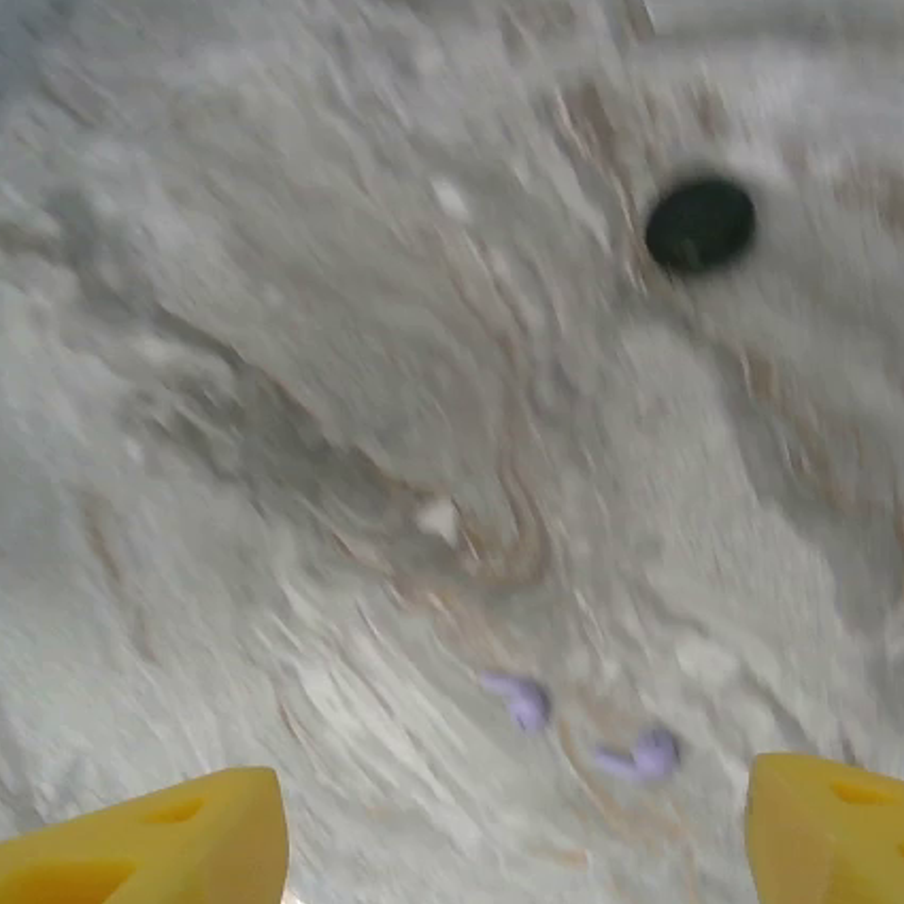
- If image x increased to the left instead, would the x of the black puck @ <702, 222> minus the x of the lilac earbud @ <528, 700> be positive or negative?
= negative
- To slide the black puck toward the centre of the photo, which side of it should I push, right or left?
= right
